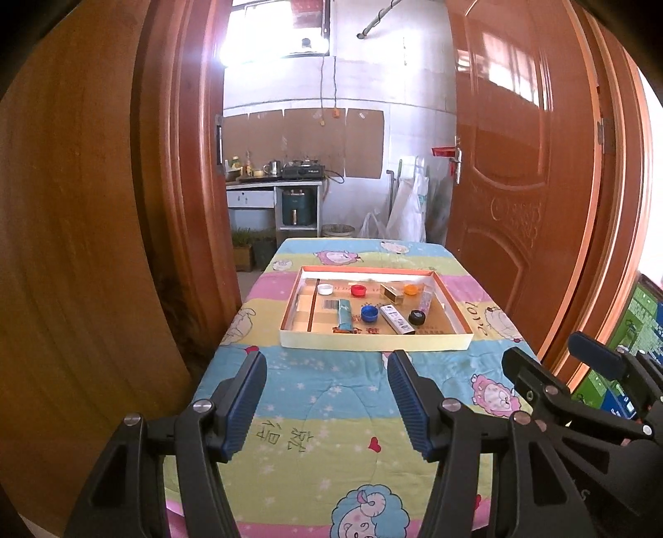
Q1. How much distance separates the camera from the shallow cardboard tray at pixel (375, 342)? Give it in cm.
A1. The depth is 35.7 cm.

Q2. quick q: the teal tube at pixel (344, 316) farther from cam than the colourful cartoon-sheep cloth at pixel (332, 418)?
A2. Yes.

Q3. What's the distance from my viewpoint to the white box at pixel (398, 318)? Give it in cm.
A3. About 41.4 cm.

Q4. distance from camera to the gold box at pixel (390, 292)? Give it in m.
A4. 0.474 m.

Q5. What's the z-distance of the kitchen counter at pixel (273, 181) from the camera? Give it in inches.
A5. The depth is 66.5 in.

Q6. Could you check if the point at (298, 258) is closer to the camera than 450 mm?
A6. No.

